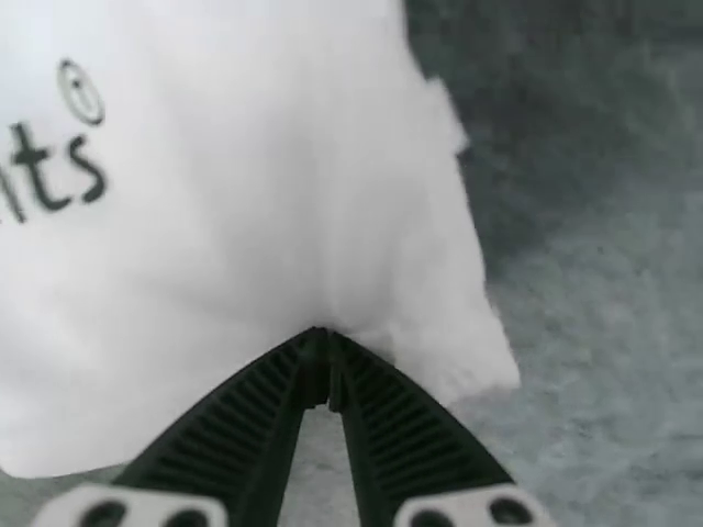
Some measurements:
How far is the surface at [147, 363] from where the picture was taken?
Options: 23 millimeters | 76 millimeters | 42 millimeters | 138 millimeters
Answer: 138 millimeters
how far away is the surface at [659, 490] from the camera in this shot
Options: 90 millimeters | 257 millimeters | 152 millimeters | 53 millimeters
Answer: 152 millimeters
Measure the surface at [141, 367] to the surface at [509, 333], straight line.
Options: 154 millimeters | 100 millimeters
Answer: 100 millimeters
